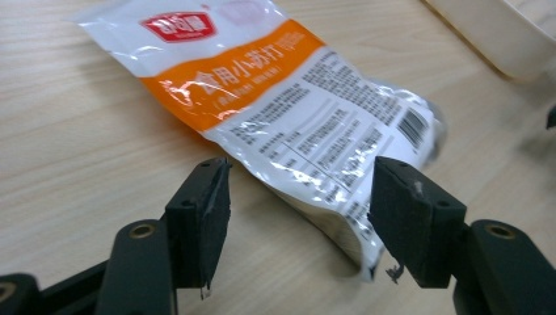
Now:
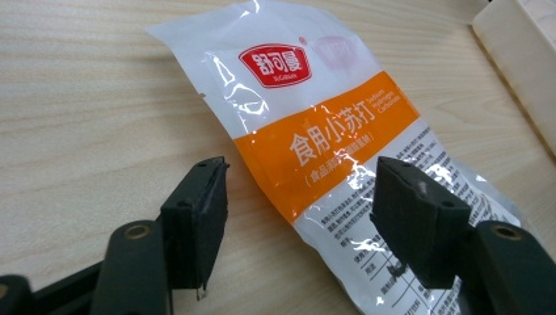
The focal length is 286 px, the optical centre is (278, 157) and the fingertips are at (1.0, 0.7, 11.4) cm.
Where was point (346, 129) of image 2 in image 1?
[254, 66]
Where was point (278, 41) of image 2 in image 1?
[180, 9]
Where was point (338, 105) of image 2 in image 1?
[245, 50]
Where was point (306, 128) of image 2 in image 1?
[211, 67]
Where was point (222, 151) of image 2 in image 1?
[146, 100]
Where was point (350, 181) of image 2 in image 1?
[258, 102]
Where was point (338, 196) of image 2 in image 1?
[248, 113]
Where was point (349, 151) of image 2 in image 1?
[256, 81]
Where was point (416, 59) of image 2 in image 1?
[335, 9]
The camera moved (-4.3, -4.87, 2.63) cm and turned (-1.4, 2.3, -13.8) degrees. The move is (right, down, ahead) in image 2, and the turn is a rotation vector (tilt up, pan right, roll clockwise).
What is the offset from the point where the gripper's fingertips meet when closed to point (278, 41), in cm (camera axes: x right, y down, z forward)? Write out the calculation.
Same point in image 1: (180, 9)
Lens distortion: small
Corrected for the turn = (180, 9) rotated by (1.4, -2.3, 13.8) degrees = (206, -23)
Disparity in x = 206 - 278 = -72 px
Pixels from centre = 206 - 278 = -72 px
Depth = (focal length * move right - pixels from centre * move ahead) / disparity = (286 * (-4.3) - (-72) * 2.63) / (-72) = (-1229.8 - (-189.36)) / (-72) = -1040.44 / (-72) = 14.5 cm
Right of the camera = (x - centre x) * depth / focal length = (278 - 278) * 14.5 / 286 = 0.0 cm
Down from the camera = (y - centre y) * depth / focal length = (41 - 157) * 14.5 / 286 = -5.9 cm
Offset = (right, down, depth) - fingertips = (0.0, -5.9, 14.5) - (1.0, 0.7, 11.4) = (-1.0, -6.6, 3.1) cm
Between the fingers? no
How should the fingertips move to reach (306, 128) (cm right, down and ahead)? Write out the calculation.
Same point in image 1: (211, 67)
Lens distortion: small
Corrected for the turn = (211, 67) rotated by (1.4, -2.3, 13.8) degrees = (223, 43)
Disparity in y = 43 - 128 = -85 px
Pixels from centre = 43 - 157 = -114 px
Depth = (focal length * move down - pixels from centre * move ahead) / disparity = (286 * (-4.87) - (-114) * 2.63) / (-85) = (-1392.82 - (-299.82)) / (-85) = -1093 / (-85) = 12.9 cm
Right of the camera = (x - centre x) * depth / focal length = (306 - 278) * 12.9 / 286 = 1.3 cm
Down from the camera = (y - centre y) * depth / focal length = (128 - 157) * 12.9 / 286 = -1.3 cm
Offset = (right, down, depth) - fingertips = (1.3, -1.3, 12.9) - (1.0, 0.7, 11.4) = (0.3, -2.0, 1.5) cm
Between the fingers? no
